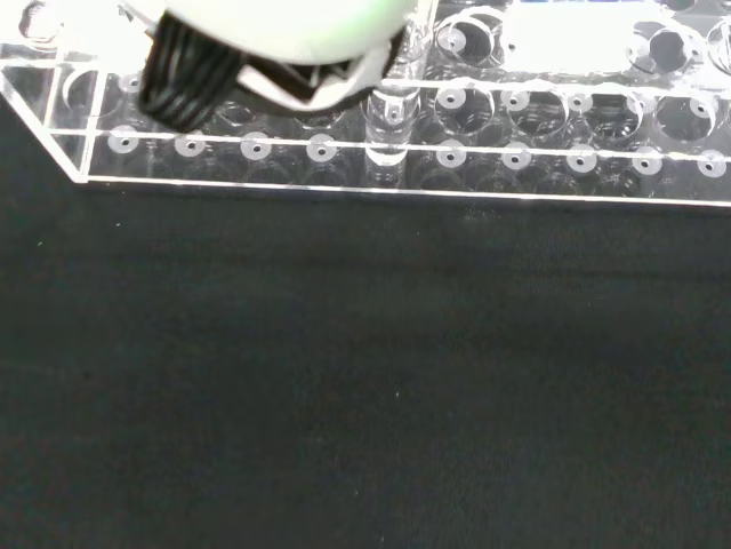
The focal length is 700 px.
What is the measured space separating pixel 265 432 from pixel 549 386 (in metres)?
0.097

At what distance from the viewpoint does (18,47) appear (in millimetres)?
206

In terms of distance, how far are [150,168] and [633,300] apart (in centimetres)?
18.1

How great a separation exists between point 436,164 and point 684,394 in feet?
0.385

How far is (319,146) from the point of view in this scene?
25.7 centimetres

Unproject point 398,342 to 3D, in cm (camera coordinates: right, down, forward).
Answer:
(1.0, 2.3, 24.1)

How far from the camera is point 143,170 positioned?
0.257 meters

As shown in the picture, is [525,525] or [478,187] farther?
[478,187]

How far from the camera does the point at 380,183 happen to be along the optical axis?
0.851 feet

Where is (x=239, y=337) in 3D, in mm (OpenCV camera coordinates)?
(-45, 21, 240)

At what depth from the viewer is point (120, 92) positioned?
0.245m

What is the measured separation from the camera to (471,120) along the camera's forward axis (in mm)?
247

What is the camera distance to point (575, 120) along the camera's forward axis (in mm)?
251

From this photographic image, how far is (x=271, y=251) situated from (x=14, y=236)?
0.298ft

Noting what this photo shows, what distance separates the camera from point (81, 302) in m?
0.243

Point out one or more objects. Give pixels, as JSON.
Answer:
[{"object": "clear test tube", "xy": [391, 120]}]
